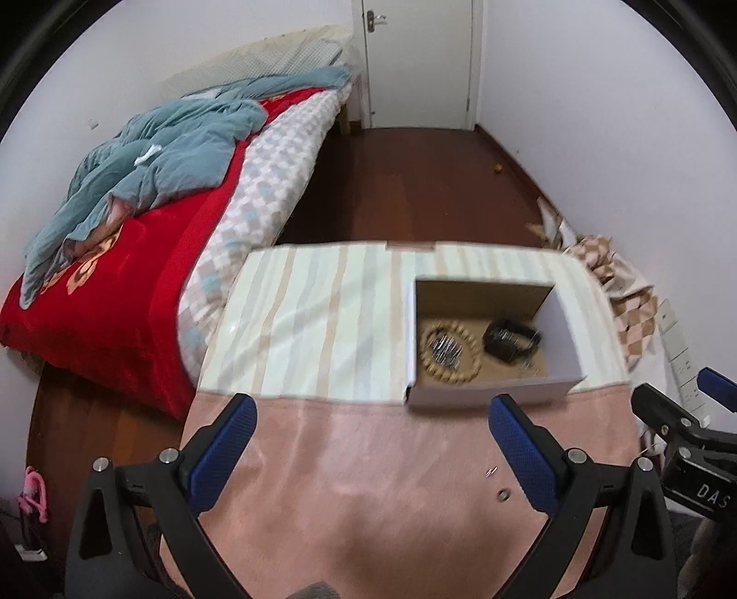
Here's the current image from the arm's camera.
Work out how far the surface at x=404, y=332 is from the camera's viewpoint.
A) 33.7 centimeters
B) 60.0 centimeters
A
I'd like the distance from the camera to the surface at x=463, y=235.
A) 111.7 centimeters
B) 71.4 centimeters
A
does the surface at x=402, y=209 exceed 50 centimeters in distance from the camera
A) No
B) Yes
B
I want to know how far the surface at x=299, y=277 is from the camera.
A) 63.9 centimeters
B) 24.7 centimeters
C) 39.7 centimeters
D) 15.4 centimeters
C
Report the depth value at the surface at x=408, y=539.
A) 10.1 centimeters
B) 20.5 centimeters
B
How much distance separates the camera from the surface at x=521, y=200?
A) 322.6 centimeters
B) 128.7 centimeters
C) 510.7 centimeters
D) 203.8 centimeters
B
